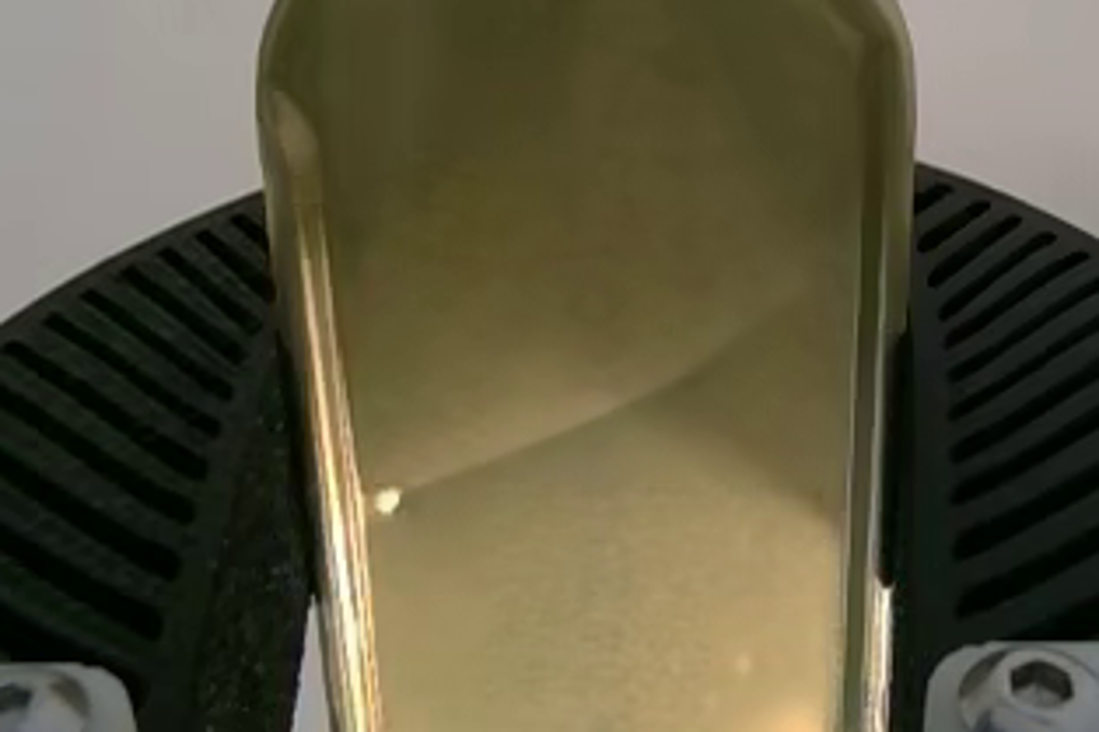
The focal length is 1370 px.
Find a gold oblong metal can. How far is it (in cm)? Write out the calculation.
Location: (589, 64)
Edge pixels: (300, 373), (894, 336)
Size in pixels = √((894 − 300)² + (373 − 336)²) = 595 px
Actual size ≈ 4.7 cm
Depth = focal length × actual size ÷ size in pixels = 1370 × 4.7 ÷ 595 = 10.8 cm
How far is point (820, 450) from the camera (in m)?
0.110
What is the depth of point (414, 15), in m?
0.097
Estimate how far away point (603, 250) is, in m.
0.104
